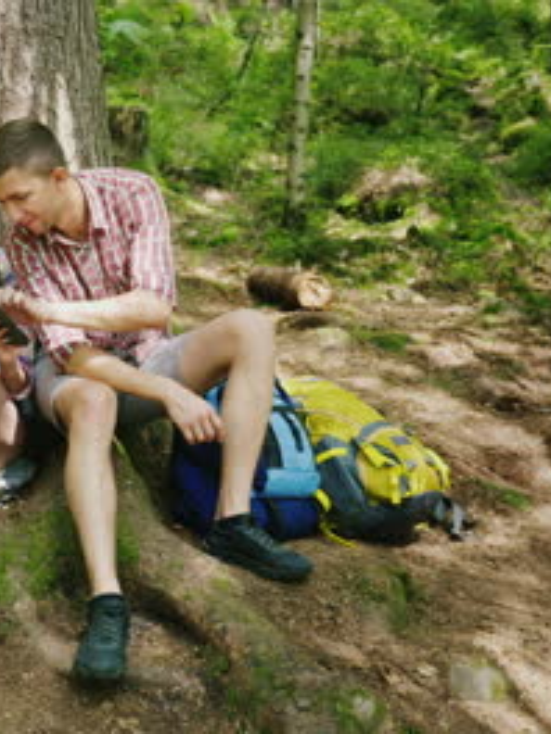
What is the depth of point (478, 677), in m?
2.824
